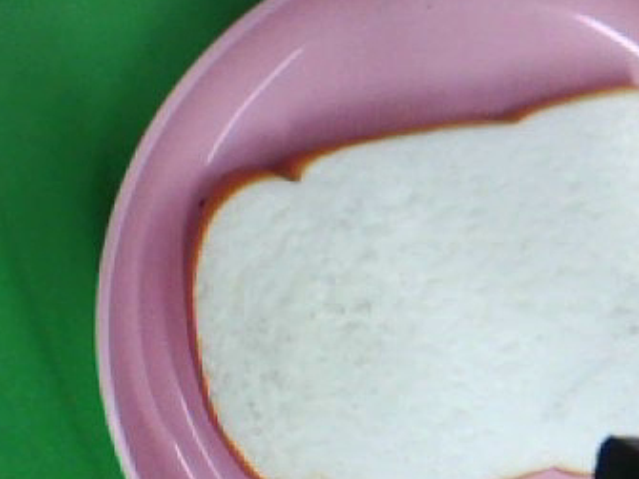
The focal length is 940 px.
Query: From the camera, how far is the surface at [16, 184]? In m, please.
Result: It's about 0.266 meters away.
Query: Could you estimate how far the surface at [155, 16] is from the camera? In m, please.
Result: Close to 0.268 meters.
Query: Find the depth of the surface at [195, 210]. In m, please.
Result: Maybe 0.262 meters.
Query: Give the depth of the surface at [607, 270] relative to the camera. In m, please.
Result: Estimated at 0.270 meters.
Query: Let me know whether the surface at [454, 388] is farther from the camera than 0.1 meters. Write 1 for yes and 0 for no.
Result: 1
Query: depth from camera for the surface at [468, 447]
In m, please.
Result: The camera is 0.265 meters from the surface at [468, 447].
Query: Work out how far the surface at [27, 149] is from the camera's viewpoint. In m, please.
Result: Estimated at 0.266 meters.
